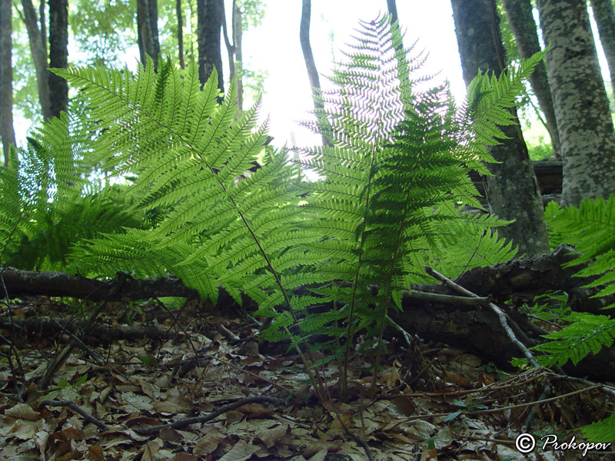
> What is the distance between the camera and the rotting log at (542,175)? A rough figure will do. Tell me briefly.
The camera is 3790 mm from the rotting log at (542,175).
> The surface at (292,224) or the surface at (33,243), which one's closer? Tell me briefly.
The surface at (292,224) is closest.
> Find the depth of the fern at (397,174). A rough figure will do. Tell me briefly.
Maybe 787 mm.
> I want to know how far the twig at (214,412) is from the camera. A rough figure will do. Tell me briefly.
Its depth is about 868 mm.
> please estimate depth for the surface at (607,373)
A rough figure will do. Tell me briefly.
Around 901 mm.
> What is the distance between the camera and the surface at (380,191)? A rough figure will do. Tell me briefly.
It's roughly 792 mm from the lens.
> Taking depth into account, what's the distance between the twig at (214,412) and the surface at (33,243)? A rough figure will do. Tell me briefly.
Around 796 mm.
